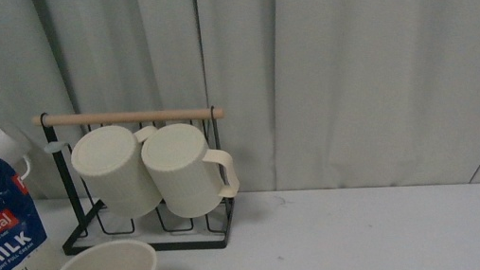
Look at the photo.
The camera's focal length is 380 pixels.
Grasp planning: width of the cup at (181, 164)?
85 mm
